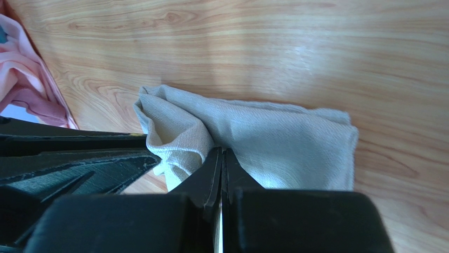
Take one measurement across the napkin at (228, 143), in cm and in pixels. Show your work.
Physical span ~ 11.3 cm
Endpoints: (146, 136), (354, 156)
Span in the image = sqrt((354 - 146)**2 + (156 - 136)**2) = 209 px
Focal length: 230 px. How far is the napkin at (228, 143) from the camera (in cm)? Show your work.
Depth = focal length * physical span / span in the image = 230 * 11.3 / 209 = 12.4 cm
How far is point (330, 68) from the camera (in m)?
0.096
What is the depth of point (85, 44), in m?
0.230
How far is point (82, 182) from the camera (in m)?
0.124
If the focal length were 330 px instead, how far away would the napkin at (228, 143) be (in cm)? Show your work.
Depth = focal length * physical span / span in the image = 330 * 11.3 / 209 = 17.8 cm
